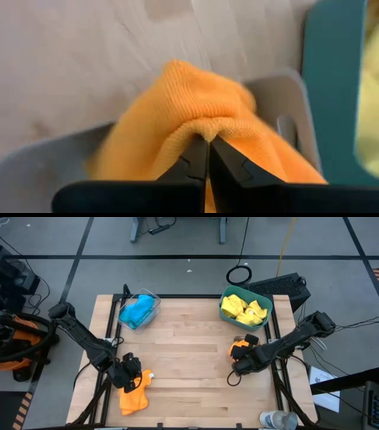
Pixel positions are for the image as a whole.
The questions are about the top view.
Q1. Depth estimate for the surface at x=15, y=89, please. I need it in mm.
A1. 148

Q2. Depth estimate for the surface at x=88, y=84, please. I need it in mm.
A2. 167

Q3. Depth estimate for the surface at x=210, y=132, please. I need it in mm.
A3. 95

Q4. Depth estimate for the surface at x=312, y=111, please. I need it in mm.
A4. 223

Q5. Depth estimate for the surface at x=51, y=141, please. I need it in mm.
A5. 157

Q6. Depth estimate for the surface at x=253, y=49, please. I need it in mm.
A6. 234

